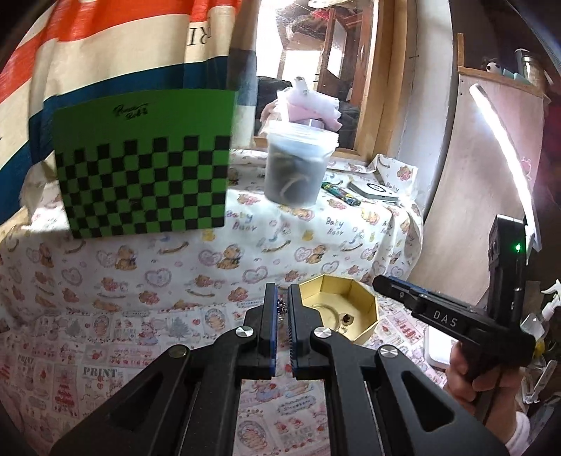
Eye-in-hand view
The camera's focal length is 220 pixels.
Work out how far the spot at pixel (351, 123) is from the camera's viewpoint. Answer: Approximately 47 centimetres
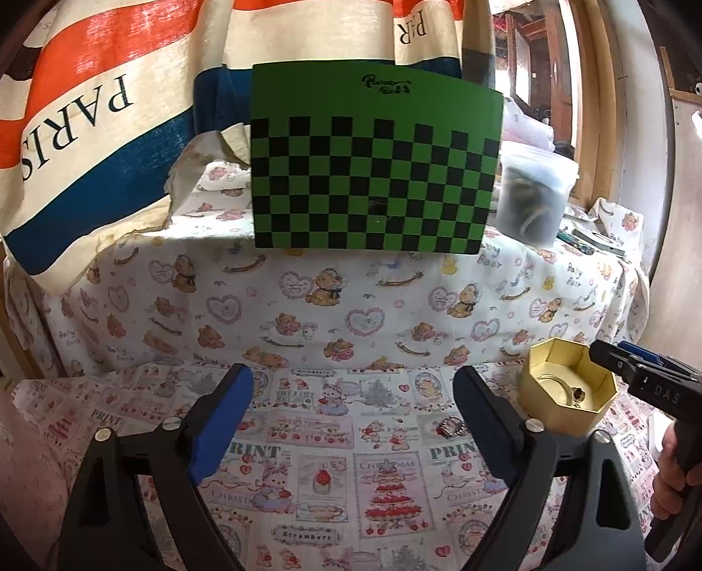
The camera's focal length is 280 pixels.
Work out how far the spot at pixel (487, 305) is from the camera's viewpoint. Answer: Approximately 26 centimetres
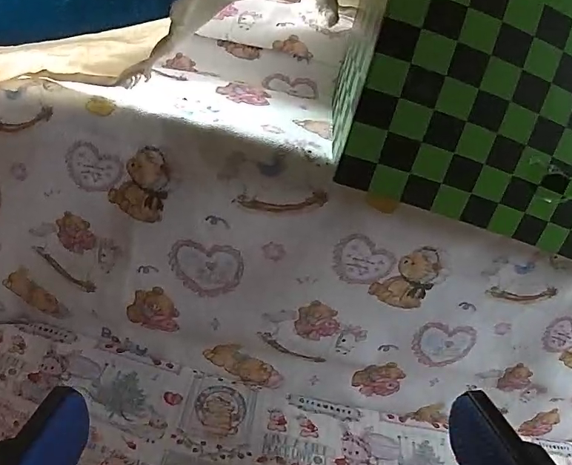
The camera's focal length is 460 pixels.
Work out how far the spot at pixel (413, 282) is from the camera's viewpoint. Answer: Approximately 21 centimetres
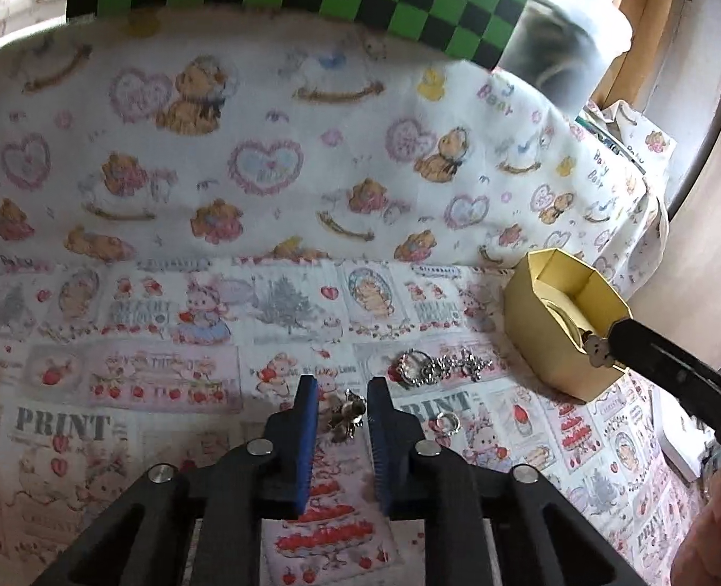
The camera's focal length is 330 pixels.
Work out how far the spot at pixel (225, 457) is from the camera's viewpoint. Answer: Approximately 7 centimetres
